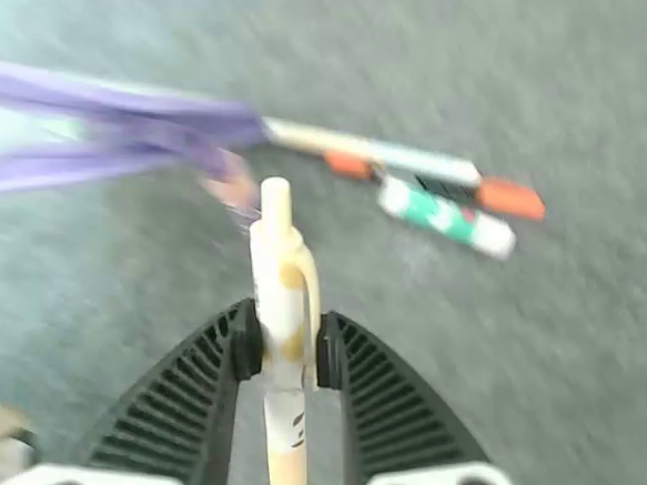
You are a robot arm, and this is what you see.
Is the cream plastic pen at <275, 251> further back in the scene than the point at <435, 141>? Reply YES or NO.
NO.
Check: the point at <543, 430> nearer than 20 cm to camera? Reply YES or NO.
NO.
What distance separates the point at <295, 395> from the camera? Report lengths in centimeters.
14
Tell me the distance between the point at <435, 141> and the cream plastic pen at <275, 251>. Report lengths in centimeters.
24
